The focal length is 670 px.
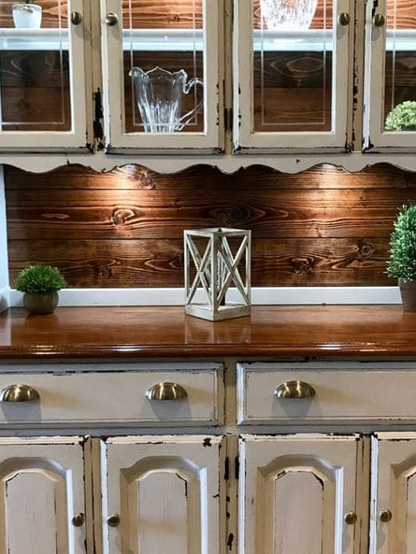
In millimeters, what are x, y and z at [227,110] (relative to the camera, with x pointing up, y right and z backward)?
(455, 54, -1815)

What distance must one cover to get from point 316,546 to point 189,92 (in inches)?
49.7

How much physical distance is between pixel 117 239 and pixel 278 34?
32.3 inches

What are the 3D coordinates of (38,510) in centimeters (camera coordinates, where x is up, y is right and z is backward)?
(-60, -44, -176)

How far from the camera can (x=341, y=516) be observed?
5.73ft

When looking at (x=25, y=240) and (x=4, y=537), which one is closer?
(x=4, y=537)

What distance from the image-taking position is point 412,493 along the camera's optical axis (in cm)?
174

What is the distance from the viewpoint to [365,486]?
174 cm

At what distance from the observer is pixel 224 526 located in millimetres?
1753

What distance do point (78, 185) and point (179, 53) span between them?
58 cm

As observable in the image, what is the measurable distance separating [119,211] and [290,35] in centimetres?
78

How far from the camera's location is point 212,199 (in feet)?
7.11

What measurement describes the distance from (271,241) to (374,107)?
1.85 ft

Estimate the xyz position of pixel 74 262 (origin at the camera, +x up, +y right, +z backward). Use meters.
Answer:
(0.05, -0.43, -2.19)

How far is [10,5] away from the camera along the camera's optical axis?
180 centimetres

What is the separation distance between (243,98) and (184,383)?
30.5 inches

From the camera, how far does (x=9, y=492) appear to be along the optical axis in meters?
1.76

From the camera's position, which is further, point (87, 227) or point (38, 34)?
point (87, 227)

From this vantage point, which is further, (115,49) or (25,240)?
(25,240)

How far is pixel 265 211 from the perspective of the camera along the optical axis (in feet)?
7.10

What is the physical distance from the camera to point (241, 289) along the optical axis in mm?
1985
